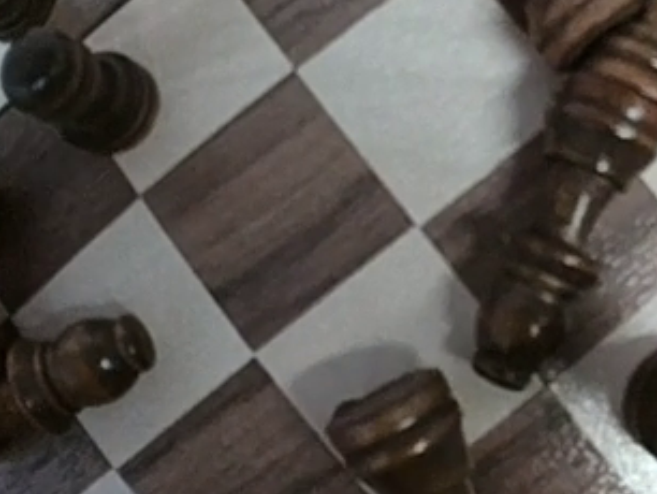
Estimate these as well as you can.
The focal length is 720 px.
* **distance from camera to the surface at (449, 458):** 91 millimeters.
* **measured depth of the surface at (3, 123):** 114 millimeters.
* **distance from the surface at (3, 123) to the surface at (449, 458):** 89 millimeters.
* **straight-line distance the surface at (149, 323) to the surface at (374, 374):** 35 millimeters.
